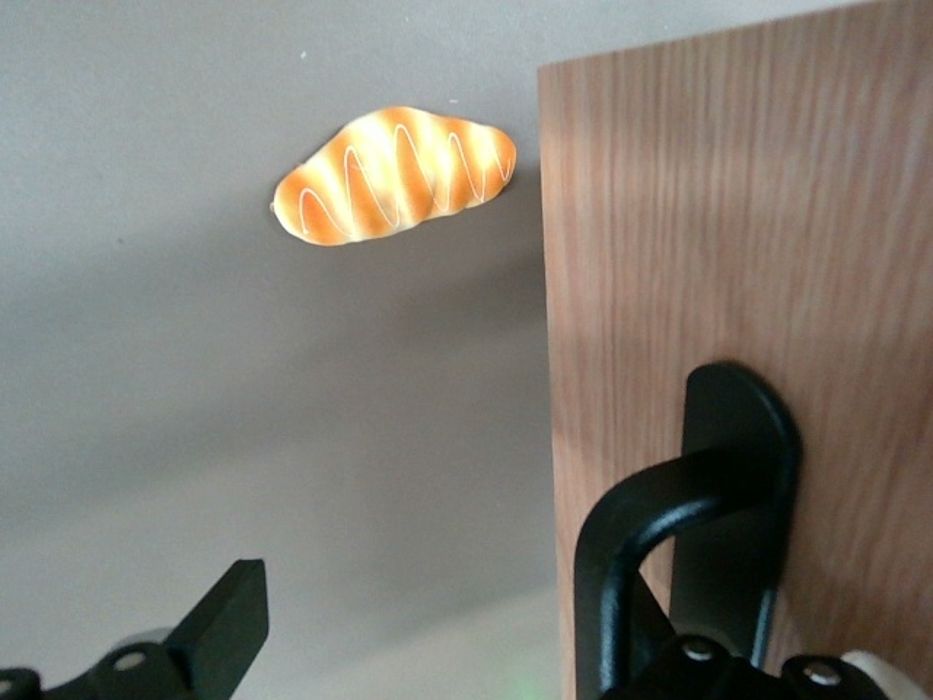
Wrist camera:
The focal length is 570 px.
Splitting the picture with one vertical line so the roll and the handle land on different sides, which side gets the handle: left or right? Right
From the camera's view, which side of the handle faces away from the roll, left or right, so a sideways reach there won't hit the roll? Right
Would it be correct to say the roll sits farther from the lens than the handle? Yes
Relative to the roll, does the handle belong to the foreground or the background of the shot? The foreground
In a top-to-bottom list of what's in the photo, would the handle be placed ahead of the roll? No
